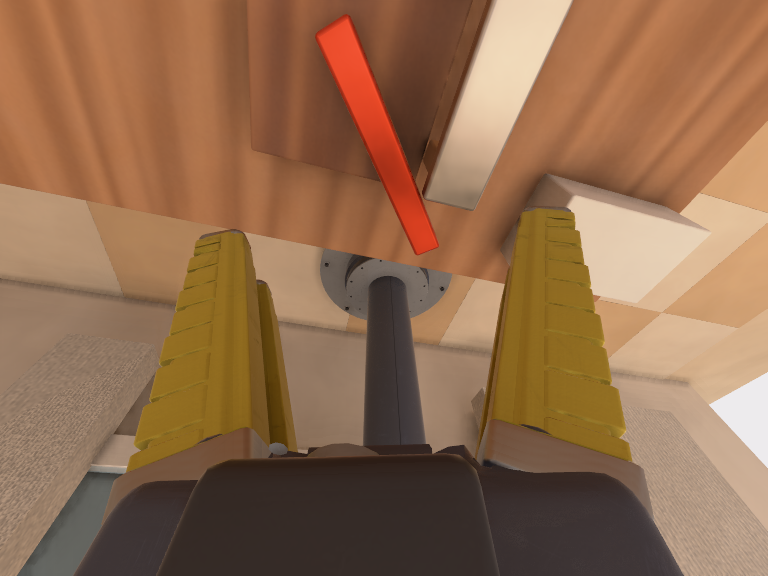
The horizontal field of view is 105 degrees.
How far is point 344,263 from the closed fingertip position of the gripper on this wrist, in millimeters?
1024

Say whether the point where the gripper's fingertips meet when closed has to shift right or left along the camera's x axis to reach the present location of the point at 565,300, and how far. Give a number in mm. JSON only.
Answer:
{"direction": "right", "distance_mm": 51}

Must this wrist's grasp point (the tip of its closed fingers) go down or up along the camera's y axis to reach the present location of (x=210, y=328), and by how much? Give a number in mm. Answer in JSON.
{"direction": "down", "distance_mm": 27}

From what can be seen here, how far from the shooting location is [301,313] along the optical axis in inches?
53.96

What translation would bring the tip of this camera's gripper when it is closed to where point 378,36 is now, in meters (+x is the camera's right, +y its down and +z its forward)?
(-0.002, -0.117, 0.009)

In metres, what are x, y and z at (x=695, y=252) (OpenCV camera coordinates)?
(1.275, -0.145, 1.200)

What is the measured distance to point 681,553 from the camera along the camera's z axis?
886 mm

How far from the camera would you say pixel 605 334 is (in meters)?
1.511

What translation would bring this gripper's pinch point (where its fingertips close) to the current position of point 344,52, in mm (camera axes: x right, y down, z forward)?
(-15, -79, -28)

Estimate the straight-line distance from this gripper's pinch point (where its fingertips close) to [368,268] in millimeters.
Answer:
915

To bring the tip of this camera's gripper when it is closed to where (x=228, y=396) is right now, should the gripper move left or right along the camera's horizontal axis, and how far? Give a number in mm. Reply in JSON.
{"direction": "left", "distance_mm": 36}

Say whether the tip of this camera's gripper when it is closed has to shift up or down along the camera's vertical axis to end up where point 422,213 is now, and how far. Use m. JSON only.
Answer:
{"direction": "up", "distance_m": 0.026}

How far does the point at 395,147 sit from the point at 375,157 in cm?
1.1

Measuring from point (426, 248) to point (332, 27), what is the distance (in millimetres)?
110

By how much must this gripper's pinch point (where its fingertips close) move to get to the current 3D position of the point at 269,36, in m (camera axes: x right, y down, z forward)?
(-0.059, -0.116, 0.008)

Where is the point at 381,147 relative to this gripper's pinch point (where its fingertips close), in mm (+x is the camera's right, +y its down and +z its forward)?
(-1, -52, -5)

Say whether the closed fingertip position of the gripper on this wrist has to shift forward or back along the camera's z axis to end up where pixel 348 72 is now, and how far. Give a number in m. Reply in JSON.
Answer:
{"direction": "back", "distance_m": 0.024}

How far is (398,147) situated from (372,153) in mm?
13

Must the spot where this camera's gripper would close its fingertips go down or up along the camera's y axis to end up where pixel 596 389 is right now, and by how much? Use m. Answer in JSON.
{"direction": "down", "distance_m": 0.037}

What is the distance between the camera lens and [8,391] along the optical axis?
777 millimetres
